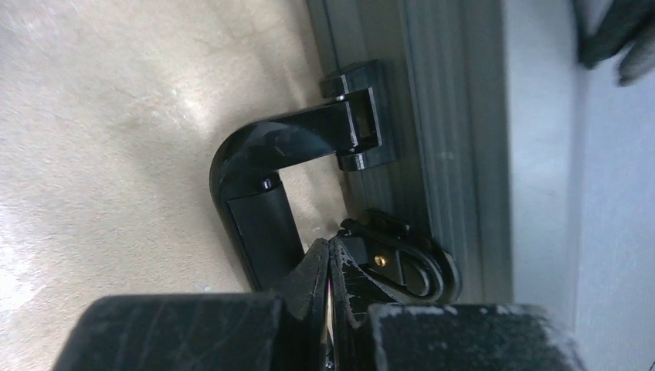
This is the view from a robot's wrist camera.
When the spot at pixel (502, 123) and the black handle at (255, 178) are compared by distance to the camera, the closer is the spot at pixel (502, 123).
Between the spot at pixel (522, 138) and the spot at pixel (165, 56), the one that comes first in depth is the spot at pixel (522, 138).
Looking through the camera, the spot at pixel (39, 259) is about 0.108 m away.
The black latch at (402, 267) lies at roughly 0.137 m from the camera.
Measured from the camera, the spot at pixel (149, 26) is 0.112 m away.
